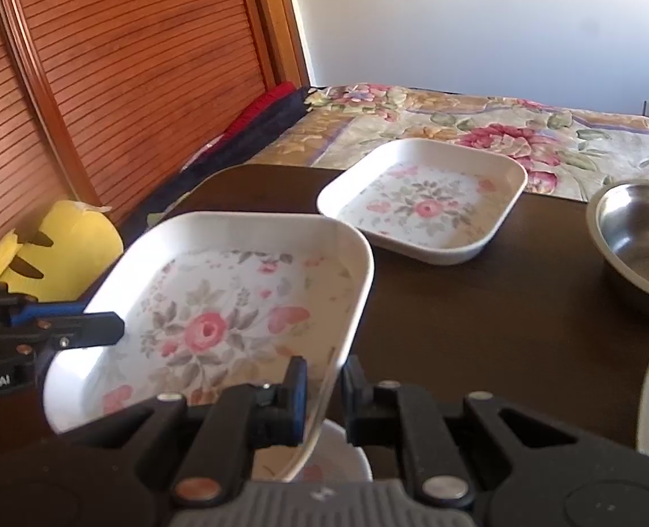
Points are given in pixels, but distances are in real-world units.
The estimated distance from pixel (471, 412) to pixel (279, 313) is 9.6 cm.
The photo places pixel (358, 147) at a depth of 99.1 cm.
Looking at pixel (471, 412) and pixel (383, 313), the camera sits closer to pixel (471, 412).
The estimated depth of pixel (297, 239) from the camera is 17.7 cm.
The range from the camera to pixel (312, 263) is 17.3 cm.
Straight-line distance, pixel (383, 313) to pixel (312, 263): 9.1 cm.
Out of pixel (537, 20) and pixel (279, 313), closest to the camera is pixel (279, 313).
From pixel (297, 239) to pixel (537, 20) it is 184.7 cm.
